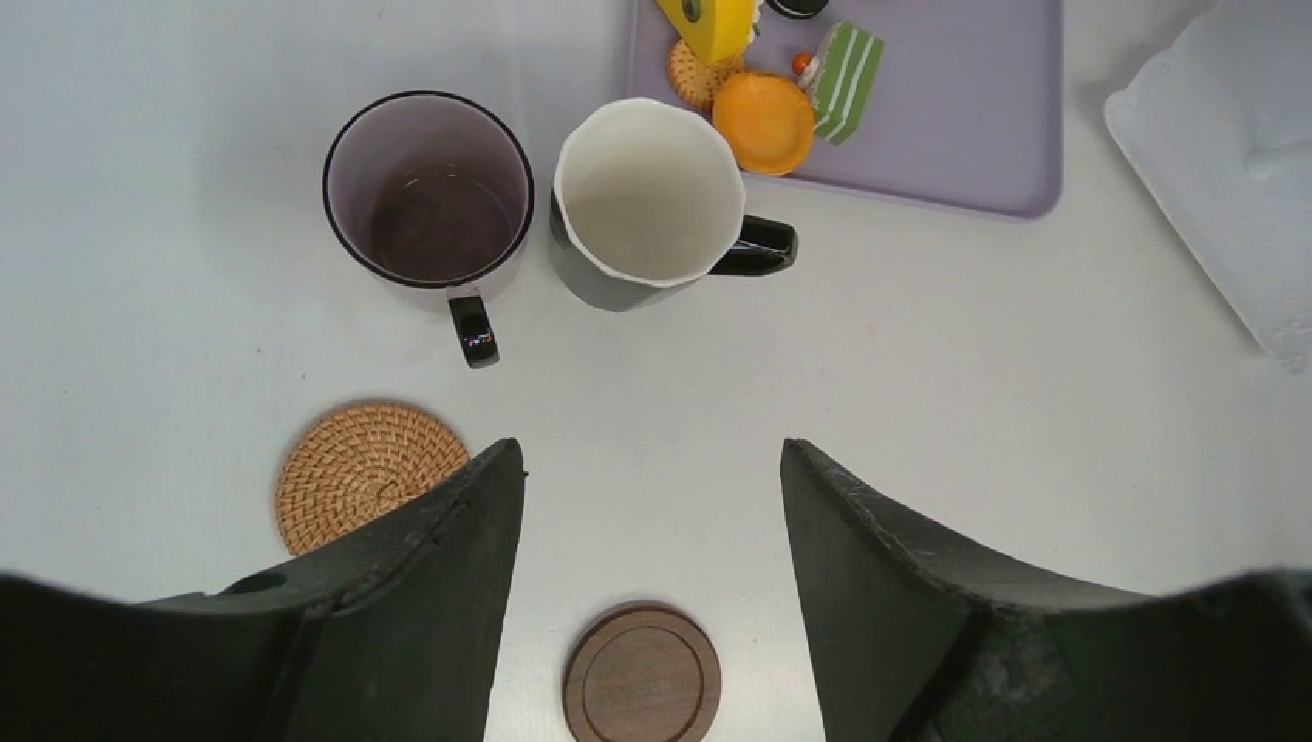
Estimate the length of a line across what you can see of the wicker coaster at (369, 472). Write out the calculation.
True span ≈ 9.2 cm
Edge pixels: (274, 504), (442, 420)
Span in pixels = √((442 - 274)² + (504 - 420)²) = 188 px
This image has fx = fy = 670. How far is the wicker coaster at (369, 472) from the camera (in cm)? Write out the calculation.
Depth = focal length · true span / span in pixels = 670 · 9.2 / 188 = 32.8 cm
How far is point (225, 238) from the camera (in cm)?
34.7
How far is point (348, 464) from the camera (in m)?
0.35
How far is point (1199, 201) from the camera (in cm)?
48.6
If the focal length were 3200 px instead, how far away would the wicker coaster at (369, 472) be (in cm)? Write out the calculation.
Depth = focal length · true span / span in pixels = 3200 · 9.2 / 188 = 156.6 cm
